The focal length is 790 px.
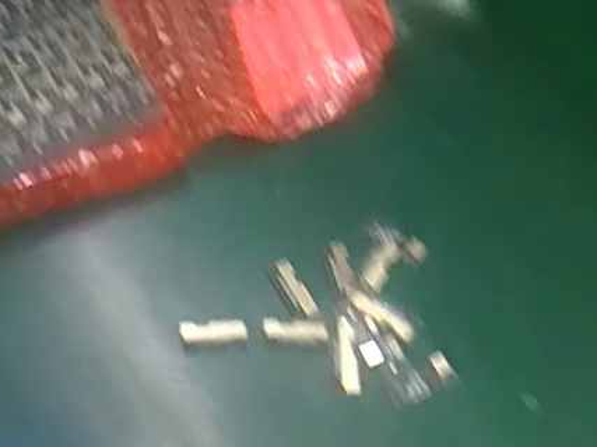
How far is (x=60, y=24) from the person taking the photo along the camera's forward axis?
34.8 cm

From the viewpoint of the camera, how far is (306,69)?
1.147 feet

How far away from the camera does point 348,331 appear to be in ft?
0.97

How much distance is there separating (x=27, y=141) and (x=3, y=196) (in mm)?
24

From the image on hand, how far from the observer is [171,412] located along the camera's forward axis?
0.932 feet

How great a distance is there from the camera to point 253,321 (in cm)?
30.0

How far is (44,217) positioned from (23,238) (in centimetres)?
1.2

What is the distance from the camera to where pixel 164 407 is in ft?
0.94

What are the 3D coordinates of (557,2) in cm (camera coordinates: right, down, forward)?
(12.4, -10.6, 38.3)

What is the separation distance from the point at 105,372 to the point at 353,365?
0.09m

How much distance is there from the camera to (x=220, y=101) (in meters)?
0.34

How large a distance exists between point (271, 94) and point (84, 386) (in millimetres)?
149

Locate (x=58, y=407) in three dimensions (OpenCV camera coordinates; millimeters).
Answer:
(-89, 68, 288)

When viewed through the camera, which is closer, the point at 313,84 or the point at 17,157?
the point at 17,157

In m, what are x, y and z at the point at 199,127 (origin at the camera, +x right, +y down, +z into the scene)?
(-0.042, -0.040, 0.330)

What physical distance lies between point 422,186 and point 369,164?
0.079 ft

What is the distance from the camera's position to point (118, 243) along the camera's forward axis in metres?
0.32

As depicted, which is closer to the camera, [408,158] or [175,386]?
[175,386]

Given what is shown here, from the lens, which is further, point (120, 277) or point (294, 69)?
point (294, 69)

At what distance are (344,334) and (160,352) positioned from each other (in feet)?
0.23

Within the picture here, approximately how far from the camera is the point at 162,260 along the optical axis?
31.4 cm
